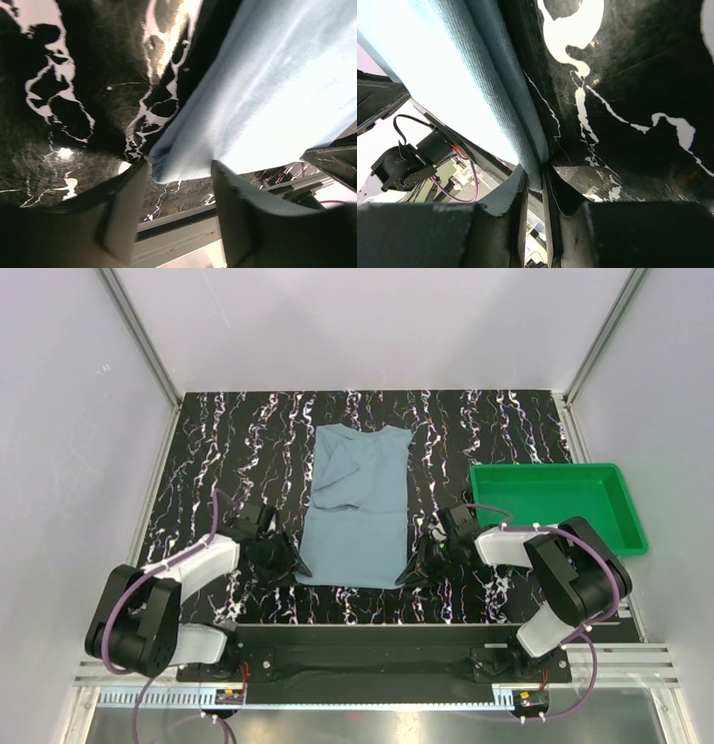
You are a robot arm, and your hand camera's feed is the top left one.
1. Tell me how much farther the gripper must advance to line up with the t-shirt at [267, 95]. Roughly is fine.
It's 0.03 m.
2. Tell me which way, left or right, the TCP should go for the t-shirt at [267, 95].
I'd say right.
